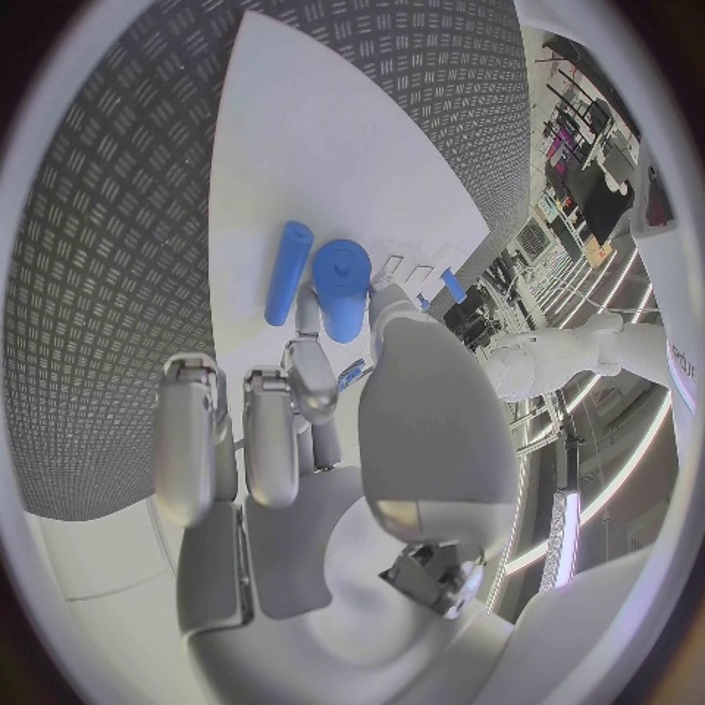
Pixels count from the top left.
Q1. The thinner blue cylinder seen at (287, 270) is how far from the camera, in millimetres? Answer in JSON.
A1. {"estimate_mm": 96}

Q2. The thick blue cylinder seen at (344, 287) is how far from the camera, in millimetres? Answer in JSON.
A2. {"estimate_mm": 111}

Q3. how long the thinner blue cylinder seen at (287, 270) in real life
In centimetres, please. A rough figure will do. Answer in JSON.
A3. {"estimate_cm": 5}

